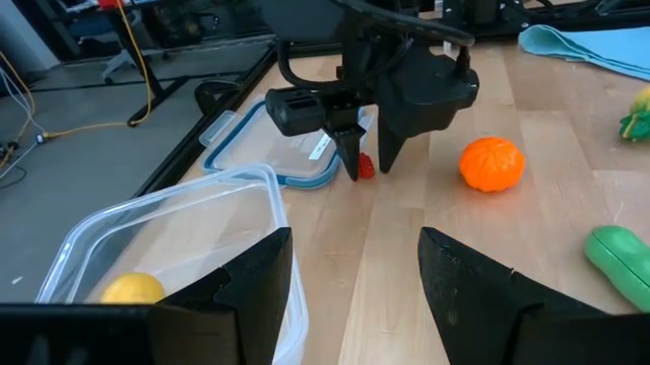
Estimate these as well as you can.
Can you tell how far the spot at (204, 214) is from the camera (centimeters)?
34.3 cm.
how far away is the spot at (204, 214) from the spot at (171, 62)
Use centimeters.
371.7 cm.
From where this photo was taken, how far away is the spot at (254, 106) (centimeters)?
47.5 cm.
